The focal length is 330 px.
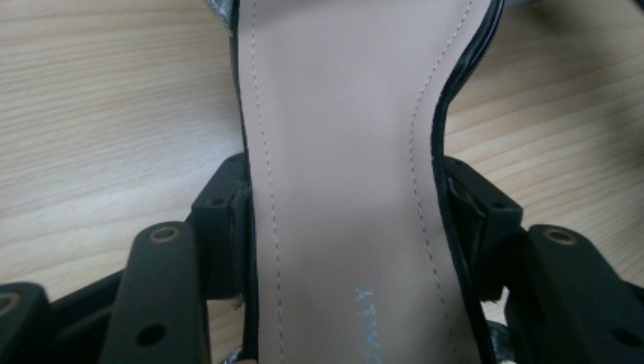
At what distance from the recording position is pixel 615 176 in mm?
203

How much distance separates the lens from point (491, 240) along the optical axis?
7.5 cm

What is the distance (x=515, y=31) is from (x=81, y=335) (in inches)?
9.91

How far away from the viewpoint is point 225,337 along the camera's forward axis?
0.144m

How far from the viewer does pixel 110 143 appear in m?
0.148

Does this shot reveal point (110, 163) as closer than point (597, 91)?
Yes

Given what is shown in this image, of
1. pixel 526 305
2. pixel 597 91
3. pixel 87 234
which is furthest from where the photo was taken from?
pixel 597 91

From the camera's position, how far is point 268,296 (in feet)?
0.246

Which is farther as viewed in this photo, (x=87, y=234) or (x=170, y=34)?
(x=170, y=34)

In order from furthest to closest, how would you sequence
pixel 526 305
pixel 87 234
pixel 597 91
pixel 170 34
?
1. pixel 597 91
2. pixel 170 34
3. pixel 87 234
4. pixel 526 305

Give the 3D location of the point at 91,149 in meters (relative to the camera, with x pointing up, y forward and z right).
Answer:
(0.015, 0.146, -0.102)

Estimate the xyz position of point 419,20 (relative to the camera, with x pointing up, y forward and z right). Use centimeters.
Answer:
(4.1, 8.3, 2.5)

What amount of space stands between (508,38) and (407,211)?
0.181 m

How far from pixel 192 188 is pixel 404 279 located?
112 millimetres

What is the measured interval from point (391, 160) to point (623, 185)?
0.209 metres

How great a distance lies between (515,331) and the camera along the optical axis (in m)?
0.070

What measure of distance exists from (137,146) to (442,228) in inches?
5.37

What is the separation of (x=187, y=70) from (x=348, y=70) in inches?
4.23

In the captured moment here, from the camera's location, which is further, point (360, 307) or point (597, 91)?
point (597, 91)

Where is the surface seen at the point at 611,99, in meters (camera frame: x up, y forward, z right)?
(0.054, 0.212, 0.187)

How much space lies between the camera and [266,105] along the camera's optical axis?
8.5 cm

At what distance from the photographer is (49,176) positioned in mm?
141

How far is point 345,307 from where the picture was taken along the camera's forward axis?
0.240ft
